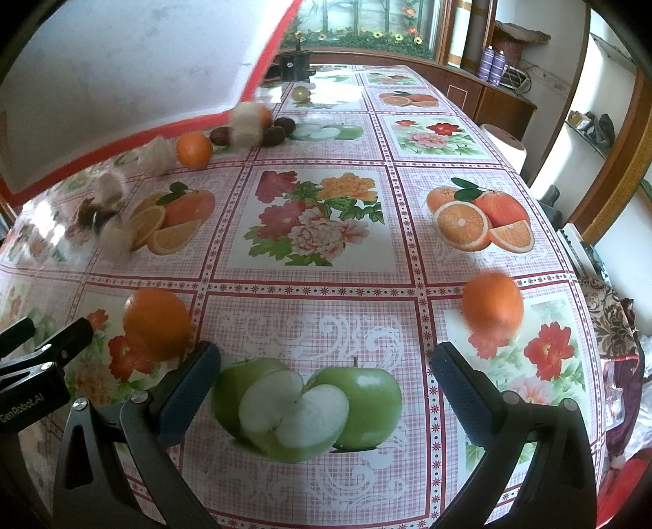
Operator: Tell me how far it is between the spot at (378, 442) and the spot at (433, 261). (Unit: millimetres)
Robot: 101 millimetres
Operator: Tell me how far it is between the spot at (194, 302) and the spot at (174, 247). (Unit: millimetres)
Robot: 49 millimetres
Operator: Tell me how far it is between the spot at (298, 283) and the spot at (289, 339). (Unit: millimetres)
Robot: 31 millimetres
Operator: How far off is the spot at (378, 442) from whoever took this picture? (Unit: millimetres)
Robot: 86 millimetres
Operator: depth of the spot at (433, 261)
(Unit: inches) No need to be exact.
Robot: 5 inches
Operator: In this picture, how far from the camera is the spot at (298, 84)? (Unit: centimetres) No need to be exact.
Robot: 34 centimetres
